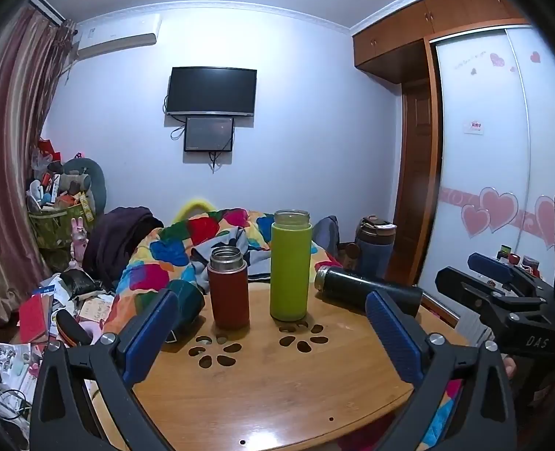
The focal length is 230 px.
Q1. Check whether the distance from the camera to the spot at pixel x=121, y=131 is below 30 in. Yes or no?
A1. No

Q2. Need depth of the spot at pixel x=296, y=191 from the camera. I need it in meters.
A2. About 2.115 m

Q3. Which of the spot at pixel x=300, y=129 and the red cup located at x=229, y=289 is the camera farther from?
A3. The spot at pixel x=300, y=129

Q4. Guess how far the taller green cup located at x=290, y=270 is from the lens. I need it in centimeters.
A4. About 33.8 cm

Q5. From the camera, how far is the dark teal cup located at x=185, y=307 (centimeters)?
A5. About 30.1 cm

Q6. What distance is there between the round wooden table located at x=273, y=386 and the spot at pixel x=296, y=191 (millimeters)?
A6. About 1966 mm

